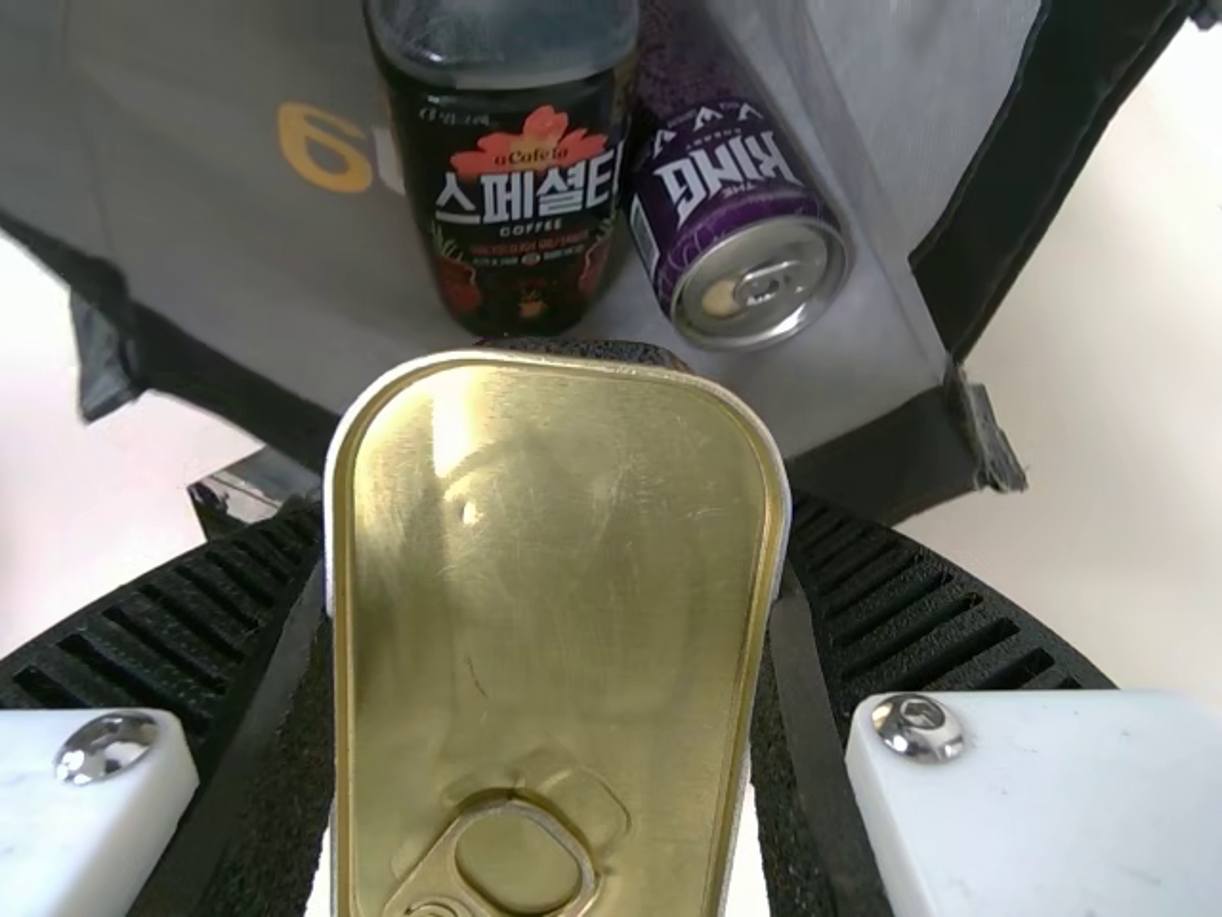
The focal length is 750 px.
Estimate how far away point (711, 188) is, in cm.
20.8
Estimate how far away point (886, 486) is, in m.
0.214
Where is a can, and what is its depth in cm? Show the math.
Position in the image: (736, 220)
Endpoints: (631, 222), (781, 130)
Span in pixels = √((781 − 631)² + (222 − 130)²) = 176 px
Physical span ≈ 5.1 cm
Distance = focal length × physical span ÷ span in pixels = 750 × 5.1 ÷ 176 = 21.7 cm
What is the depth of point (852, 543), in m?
0.100
